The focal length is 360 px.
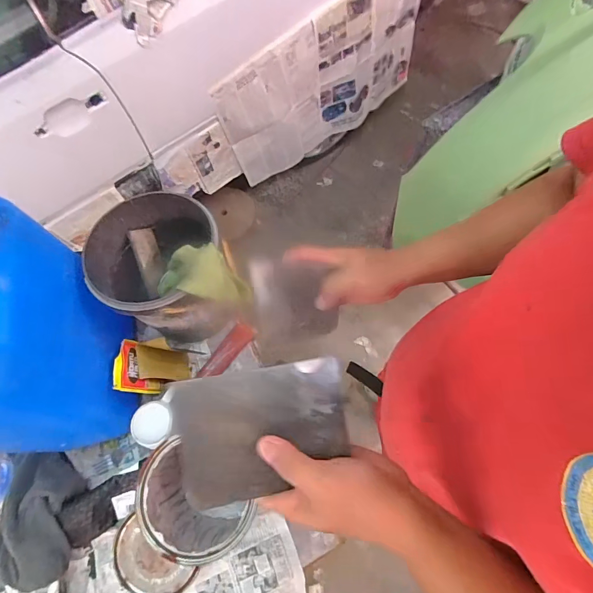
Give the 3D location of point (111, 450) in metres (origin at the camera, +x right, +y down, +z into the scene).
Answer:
(-0.362, 0.303, 0.702)

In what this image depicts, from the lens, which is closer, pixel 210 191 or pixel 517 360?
pixel 517 360

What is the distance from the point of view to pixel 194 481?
0.271m

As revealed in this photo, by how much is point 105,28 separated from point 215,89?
0.362 meters

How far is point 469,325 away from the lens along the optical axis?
32.7 centimetres

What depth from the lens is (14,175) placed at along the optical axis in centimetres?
112.6

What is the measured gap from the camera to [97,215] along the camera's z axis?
1365 mm

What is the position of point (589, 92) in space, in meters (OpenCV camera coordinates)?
(0.561, -0.390, 0.684)

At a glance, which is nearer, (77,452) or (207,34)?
(77,452)

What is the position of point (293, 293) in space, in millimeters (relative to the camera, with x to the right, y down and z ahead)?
(-4, -3, 398)

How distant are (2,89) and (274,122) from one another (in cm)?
89.4

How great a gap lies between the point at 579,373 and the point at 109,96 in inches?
52.24

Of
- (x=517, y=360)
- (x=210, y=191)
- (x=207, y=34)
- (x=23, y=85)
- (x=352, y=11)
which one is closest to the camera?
(x=517, y=360)

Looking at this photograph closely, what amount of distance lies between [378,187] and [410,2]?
0.737 metres

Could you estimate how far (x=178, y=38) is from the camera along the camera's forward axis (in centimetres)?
110.2

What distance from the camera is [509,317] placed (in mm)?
283

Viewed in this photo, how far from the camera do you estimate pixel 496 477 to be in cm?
26.3

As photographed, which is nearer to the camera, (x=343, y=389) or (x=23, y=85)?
(x=23, y=85)

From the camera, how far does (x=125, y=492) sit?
64.5 centimetres

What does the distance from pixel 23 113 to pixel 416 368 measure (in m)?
1.229

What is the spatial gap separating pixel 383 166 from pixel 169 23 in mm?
1106

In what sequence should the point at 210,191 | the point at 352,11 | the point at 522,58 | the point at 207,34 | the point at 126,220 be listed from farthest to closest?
the point at 210,191, the point at 352,11, the point at 207,34, the point at 522,58, the point at 126,220

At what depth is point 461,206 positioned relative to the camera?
0.850 m
